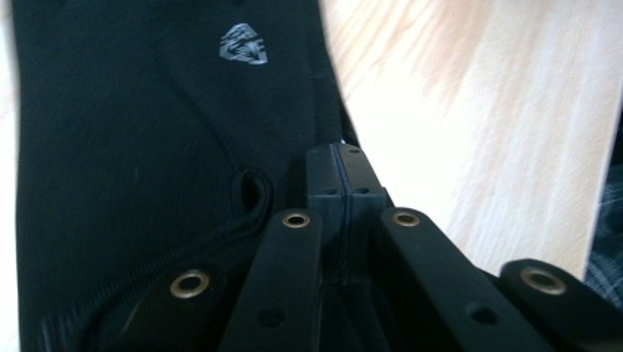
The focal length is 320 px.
**I'd like the distance from the camera to the black cloth @ (x=172, y=122). Roughly is fine.**
~10 cm

